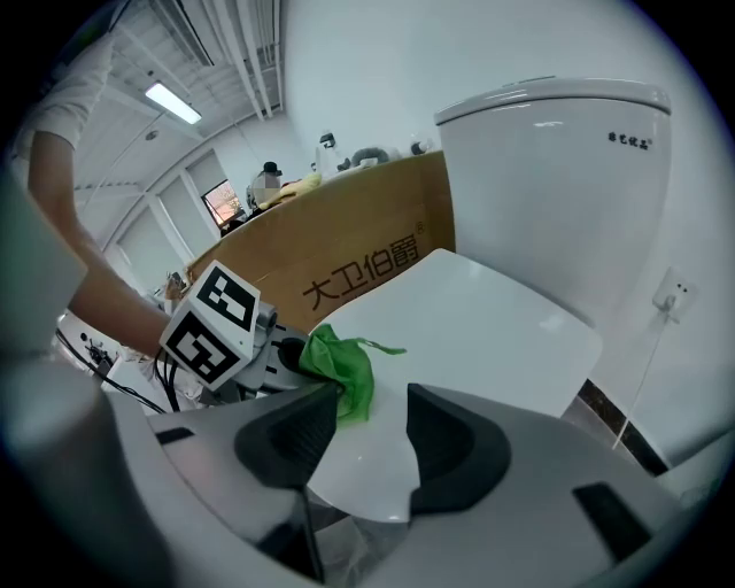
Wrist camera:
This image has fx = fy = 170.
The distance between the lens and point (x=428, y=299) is 29.8 centimeters.
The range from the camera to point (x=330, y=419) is 9.4 centimeters.
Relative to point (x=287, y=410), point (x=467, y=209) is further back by 24.0 centimeters.
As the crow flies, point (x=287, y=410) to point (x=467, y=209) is 40.5 centimeters.
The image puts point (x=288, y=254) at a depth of 36.8 centimeters.
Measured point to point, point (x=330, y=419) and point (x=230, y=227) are 47.3 centimeters apart.
